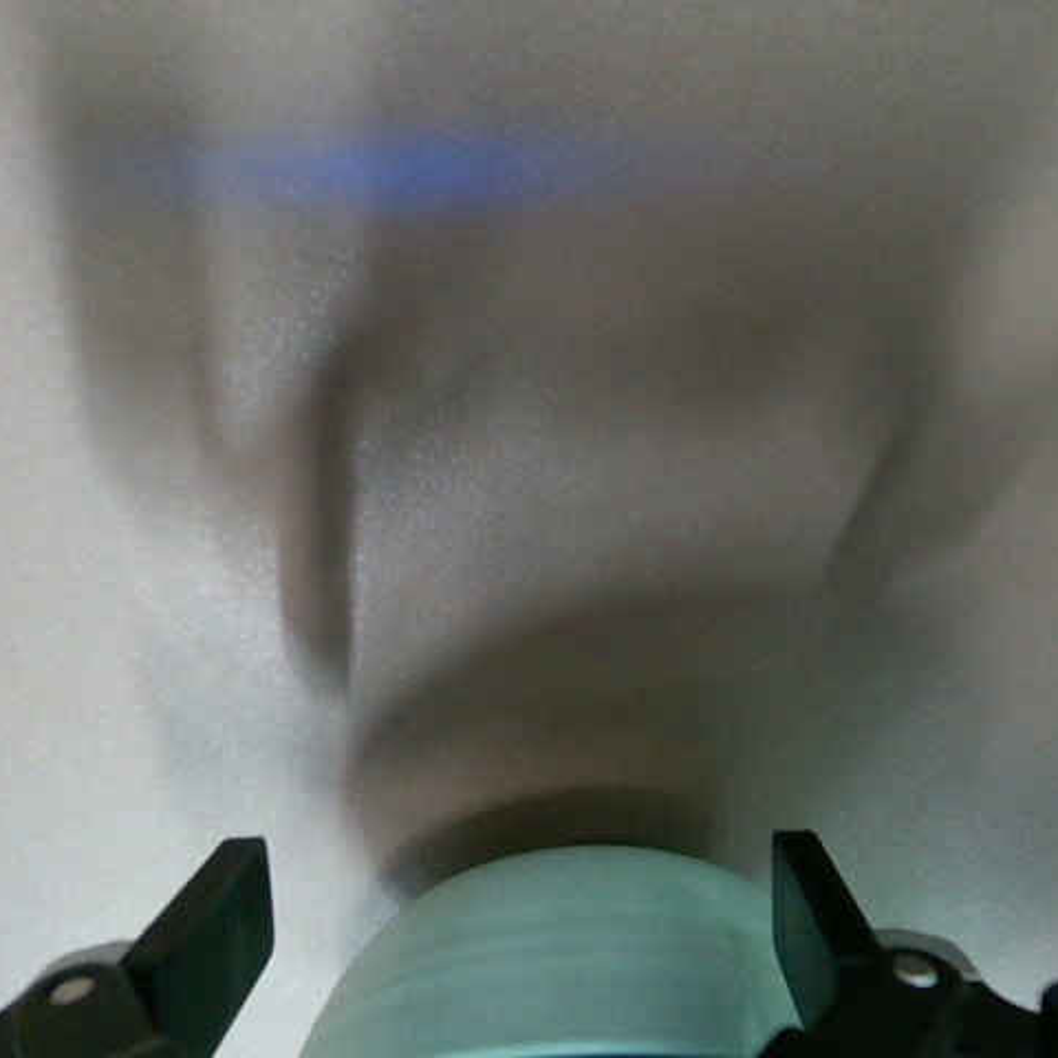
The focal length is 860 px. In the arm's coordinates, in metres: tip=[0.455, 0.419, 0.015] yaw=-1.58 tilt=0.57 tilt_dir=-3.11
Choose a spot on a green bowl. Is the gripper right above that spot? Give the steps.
Green bowl: at (563, 970)
Where the gripper would land: (524, 842)
Error right in the picture ~ 0.007 m
Error up in the picture ~ 0.007 m (as if seen from straight overhead; perspective puts the point's pixel below the landing spot)
Picture right, in the arm's axes = (cos(yaw), sin(yaw)) = (cos(-1.58), sin(-1.58)) = (-0.009, -1.000)
Picture up, in the arm's axes = (-sin(yaw), cos(yaw)) = (1.000, -0.009)
Move = error right * picture right + error up * picture up = 0.007 * (-0.009, -1.000) + 0.007 * (1.000, -0.009) = (0.007, -0.007) m
Goal = tip + move = (0.455, 0.419) + (0.007, -0.007) = (0.462, 0.412) m
Distance to move = sqrt(0.007**2 + (-0.007)**2) = 0.010 m
Lined up (within 0.02 m)? 0.010 < 0.02, so yes
